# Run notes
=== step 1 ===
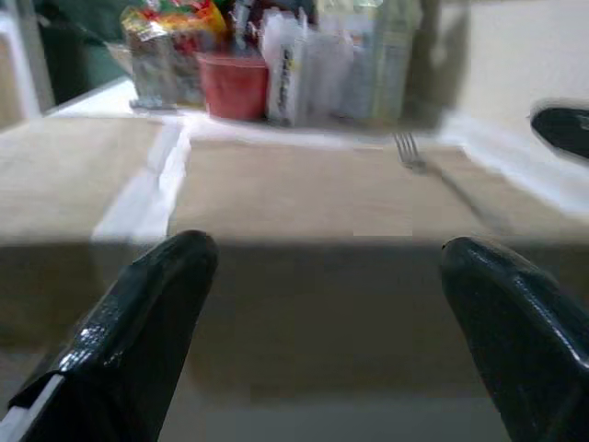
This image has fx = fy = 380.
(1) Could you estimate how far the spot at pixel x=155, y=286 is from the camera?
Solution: 0.069 meters
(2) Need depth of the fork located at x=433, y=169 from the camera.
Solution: 0.403 meters
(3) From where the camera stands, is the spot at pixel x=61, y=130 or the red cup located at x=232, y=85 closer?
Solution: the spot at pixel x=61, y=130
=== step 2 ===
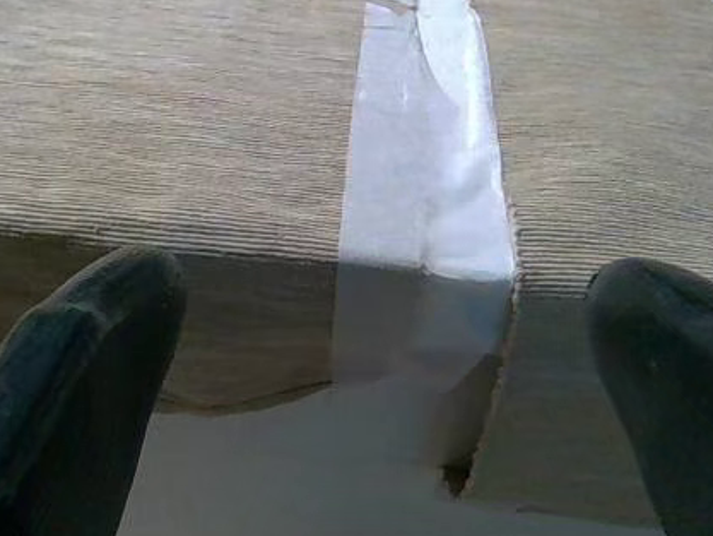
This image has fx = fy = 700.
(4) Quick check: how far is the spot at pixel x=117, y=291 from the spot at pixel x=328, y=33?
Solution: 0.184 meters
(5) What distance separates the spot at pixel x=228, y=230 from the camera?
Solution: 0.177 meters
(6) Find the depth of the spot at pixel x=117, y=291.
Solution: 0.081 meters
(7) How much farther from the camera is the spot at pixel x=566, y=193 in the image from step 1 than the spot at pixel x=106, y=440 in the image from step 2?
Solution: 0.257 meters
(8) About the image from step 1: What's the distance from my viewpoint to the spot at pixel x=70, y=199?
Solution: 0.278 meters
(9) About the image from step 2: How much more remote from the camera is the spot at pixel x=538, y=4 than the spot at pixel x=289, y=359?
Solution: 0.053 meters
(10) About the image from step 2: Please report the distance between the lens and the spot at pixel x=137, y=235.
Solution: 0.176 meters
